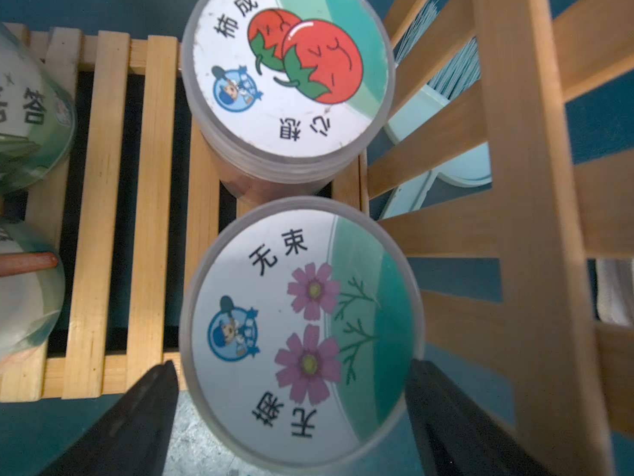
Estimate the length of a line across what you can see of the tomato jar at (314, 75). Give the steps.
True size ~ 8.2 cm
Endpoints: (188, 101), (393, 59)
Apparent size = sqrt((393 - 188)**2 + (101 - 59)**2) = 209 px
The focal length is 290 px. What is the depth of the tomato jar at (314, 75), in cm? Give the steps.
Depth = focal length * true size / apparent size = 290 * 8.2 / 209 = 11.4 cm
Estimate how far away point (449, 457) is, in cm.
7.5
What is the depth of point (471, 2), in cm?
10.0
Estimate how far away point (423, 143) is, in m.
0.14
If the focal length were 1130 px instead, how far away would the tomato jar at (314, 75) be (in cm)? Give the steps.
Depth = focal length * true size / apparent size = 1130 * 8.2 / 209 = 44.3 cm
